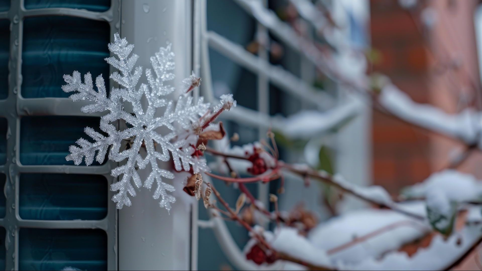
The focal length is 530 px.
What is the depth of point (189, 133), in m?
0.261
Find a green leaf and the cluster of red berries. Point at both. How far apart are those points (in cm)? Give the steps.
Green leaf: pixel (441, 214), depth ≈ 32.7 cm
Cluster of red berries: pixel (259, 255), depth ≈ 32.0 cm
Offset across the image ≈ 11.6 cm
Depth offset = 32.7 − 32.0 = 0.7 cm
Distance = √(offset across the image² + depth offset²) = √(11.6² + 0.7²) = 11.6 cm
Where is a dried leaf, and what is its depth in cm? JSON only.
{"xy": [211, 135], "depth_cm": 26.4}
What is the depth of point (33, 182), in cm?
27.6
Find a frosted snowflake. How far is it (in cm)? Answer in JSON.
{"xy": [138, 123], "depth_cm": 25.2}
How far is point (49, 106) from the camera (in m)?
0.270
